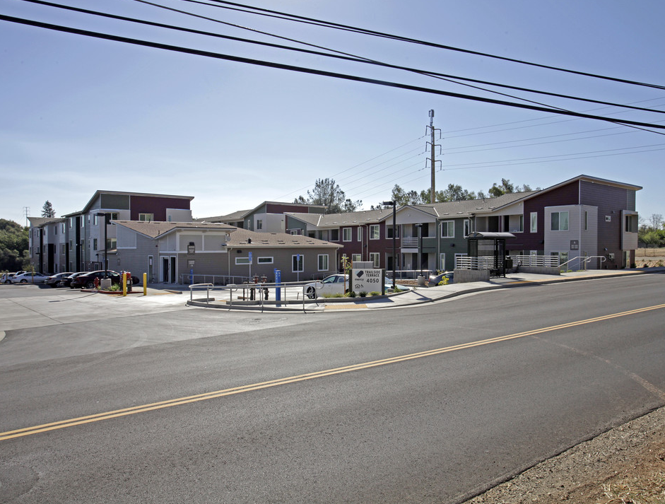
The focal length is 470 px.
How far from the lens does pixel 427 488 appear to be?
472 centimetres

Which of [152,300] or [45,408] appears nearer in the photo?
[45,408]

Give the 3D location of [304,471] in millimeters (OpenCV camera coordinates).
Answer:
(-296, 2351, 5010)

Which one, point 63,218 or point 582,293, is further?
point 63,218

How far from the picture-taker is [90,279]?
129 feet

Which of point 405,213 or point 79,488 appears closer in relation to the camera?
point 79,488

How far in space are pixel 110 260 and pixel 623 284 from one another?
47582 millimetres

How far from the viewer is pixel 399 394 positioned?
7.47 m

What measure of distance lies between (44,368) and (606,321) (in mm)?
14627

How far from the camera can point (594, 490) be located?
4.63 meters

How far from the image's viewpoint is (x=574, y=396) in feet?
24.2

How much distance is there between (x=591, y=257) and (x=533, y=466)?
125ft

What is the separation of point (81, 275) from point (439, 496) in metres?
42.4

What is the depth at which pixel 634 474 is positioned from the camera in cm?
495

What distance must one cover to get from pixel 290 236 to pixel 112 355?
3715 centimetres

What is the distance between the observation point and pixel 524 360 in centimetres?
941

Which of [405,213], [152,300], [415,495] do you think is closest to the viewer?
[415,495]

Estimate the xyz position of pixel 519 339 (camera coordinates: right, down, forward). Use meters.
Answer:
(4.59, 2.15, 11.47)

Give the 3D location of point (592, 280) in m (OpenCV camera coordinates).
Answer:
(15.95, 1.73, 28.67)

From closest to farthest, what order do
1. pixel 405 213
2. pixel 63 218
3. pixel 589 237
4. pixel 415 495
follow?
pixel 415 495 < pixel 589 237 < pixel 405 213 < pixel 63 218

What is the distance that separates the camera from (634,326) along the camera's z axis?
12.9 metres

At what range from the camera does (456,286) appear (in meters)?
25.6

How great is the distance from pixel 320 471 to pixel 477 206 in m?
44.9
